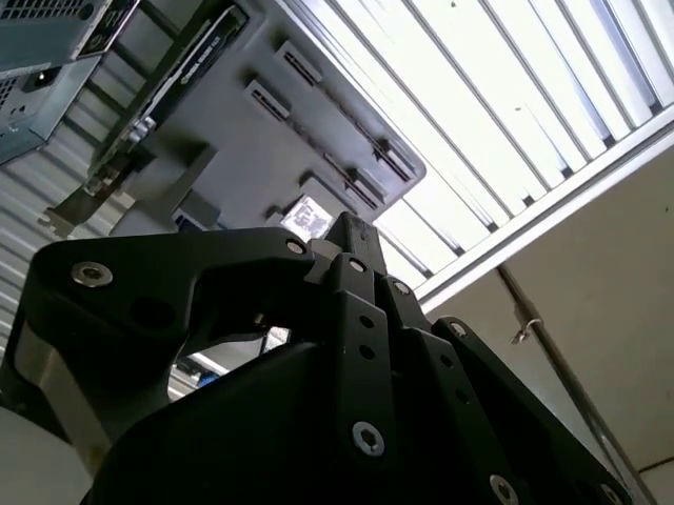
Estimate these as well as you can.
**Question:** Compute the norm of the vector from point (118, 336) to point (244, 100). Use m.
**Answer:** 0.297 m

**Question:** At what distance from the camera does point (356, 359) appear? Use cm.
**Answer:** 7.8 cm

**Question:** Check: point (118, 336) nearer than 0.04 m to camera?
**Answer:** no

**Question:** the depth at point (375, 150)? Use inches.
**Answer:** 13.7 in

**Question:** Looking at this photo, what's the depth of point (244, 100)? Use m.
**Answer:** 0.327 m

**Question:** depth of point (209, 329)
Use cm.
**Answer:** 9.5 cm

